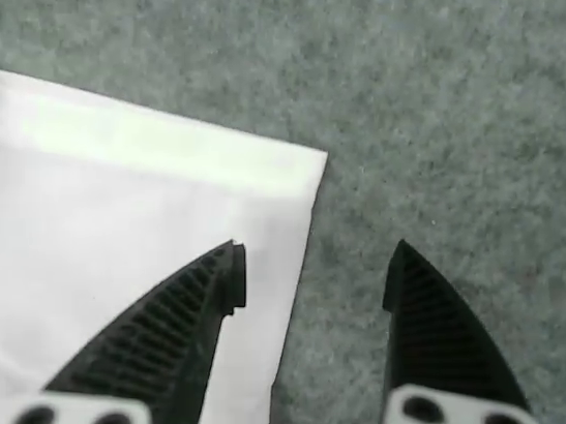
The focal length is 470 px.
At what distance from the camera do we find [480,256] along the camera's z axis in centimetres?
13.8

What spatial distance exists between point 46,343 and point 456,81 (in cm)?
14.1

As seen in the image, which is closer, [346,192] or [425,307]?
[425,307]

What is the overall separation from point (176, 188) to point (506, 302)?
0.102 meters

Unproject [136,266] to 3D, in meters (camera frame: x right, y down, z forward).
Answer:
(-0.043, 0.016, 0.138)

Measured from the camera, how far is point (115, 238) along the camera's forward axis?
135mm

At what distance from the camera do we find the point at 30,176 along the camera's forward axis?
5.11 inches

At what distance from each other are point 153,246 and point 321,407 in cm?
7.3

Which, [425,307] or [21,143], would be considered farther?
[21,143]

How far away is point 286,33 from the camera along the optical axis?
12.0 cm

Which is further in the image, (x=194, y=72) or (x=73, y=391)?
(x=194, y=72)

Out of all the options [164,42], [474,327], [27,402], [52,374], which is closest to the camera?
[27,402]

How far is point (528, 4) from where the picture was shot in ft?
0.390

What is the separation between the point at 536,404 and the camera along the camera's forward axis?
15.2 centimetres

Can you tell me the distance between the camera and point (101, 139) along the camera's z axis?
0.127 meters

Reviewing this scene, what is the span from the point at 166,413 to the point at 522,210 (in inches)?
4.24

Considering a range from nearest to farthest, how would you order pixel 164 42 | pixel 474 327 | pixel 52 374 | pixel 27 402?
1. pixel 27 402
2. pixel 474 327
3. pixel 164 42
4. pixel 52 374

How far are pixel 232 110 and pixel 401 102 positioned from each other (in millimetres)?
45

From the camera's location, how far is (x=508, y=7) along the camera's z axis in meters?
0.119

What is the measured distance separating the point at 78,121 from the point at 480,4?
4.30 inches

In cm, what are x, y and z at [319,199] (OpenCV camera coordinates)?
(1.0, -0.4, 13.3)

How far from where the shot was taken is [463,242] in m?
0.137

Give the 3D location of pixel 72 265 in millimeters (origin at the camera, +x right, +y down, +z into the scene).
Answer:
(-62, 16, 137)
